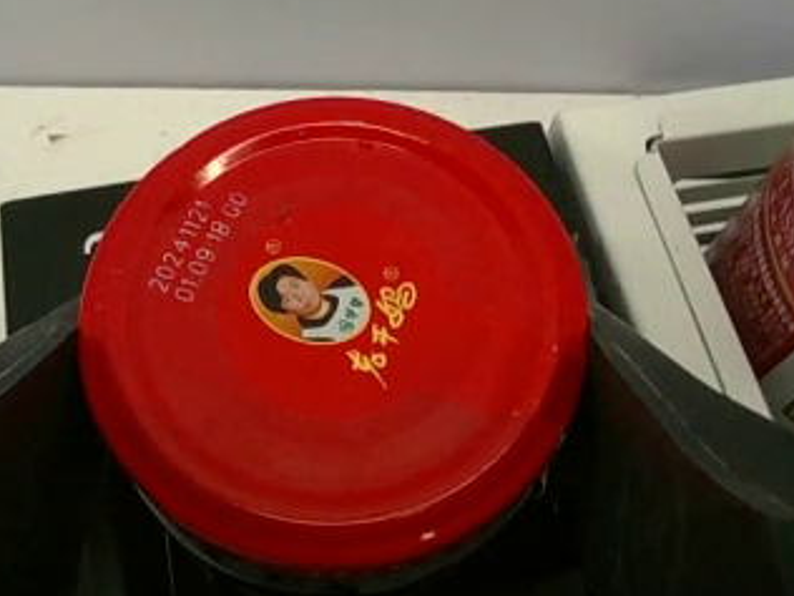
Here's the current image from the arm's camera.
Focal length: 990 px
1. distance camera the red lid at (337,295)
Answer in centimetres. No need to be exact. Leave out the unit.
13
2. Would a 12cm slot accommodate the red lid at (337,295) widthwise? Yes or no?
yes
